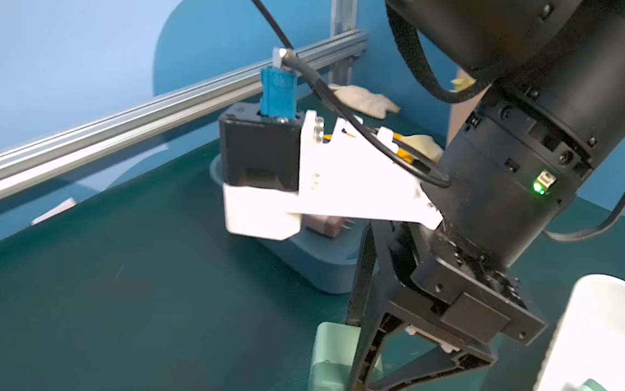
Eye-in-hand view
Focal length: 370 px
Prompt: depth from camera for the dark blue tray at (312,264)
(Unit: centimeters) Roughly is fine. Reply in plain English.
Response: The dark blue tray at (312,264) sits 39 centimeters from the camera.

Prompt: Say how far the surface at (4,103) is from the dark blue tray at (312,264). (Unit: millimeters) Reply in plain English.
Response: Taking depth into account, the surface at (4,103) and the dark blue tray at (312,264) are 342 millimeters apart.

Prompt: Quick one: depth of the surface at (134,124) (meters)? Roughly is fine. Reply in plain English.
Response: The surface at (134,124) lies at roughly 0.51 meters from the camera.

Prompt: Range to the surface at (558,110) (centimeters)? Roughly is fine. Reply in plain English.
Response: The z-distance from the camera to the surface at (558,110) is 13 centimeters.

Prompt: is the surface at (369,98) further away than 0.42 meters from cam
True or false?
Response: True.

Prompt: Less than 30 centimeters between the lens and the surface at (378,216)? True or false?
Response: True.

